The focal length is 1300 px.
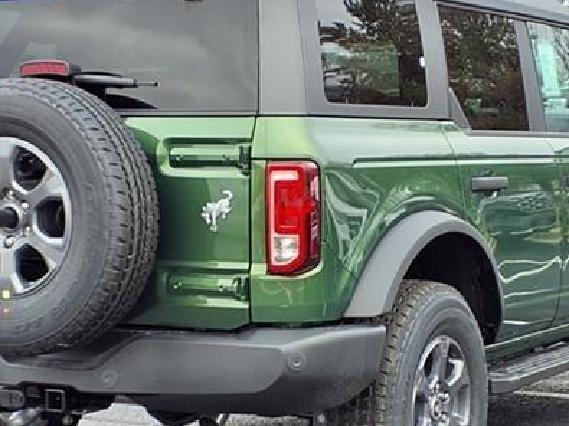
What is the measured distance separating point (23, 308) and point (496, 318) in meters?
1.98

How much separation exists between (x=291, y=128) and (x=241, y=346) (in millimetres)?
692

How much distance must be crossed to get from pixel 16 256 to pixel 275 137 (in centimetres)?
88

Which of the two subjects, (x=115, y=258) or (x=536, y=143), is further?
(x=536, y=143)

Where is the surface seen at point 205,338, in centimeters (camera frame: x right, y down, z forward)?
(-25, 39, 405)

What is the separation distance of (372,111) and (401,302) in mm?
660

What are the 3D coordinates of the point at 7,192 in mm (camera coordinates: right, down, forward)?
(-847, -64, 3990)

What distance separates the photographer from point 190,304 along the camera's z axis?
13.5 ft

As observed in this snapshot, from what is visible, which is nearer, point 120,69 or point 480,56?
point 120,69

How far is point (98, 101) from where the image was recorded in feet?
13.3

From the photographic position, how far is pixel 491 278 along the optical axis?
4969 millimetres

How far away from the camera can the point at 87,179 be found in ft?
12.7

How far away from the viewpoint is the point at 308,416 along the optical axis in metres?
4.23

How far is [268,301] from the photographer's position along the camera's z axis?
4.02 meters

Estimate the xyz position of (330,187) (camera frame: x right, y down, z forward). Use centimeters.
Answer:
(14, -8, 406)

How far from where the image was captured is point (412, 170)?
448 cm

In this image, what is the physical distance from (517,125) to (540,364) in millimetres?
991

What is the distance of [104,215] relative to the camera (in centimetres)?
384

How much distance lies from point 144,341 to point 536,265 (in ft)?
6.19

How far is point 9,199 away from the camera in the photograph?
157 inches

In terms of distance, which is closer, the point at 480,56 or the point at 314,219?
the point at 314,219
